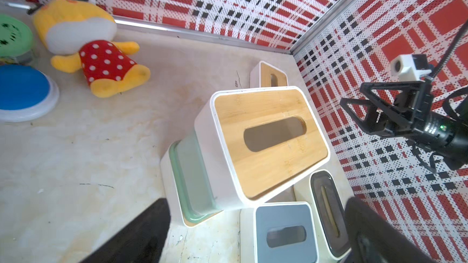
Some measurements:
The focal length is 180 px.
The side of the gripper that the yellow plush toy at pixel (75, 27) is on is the left.
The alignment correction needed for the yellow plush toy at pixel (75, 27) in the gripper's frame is 32 centimetres to the left and 6 centimetres up.
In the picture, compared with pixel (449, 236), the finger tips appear higher.
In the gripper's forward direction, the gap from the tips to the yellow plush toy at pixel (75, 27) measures 28 centimetres.
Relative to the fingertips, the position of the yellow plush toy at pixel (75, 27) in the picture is higher.
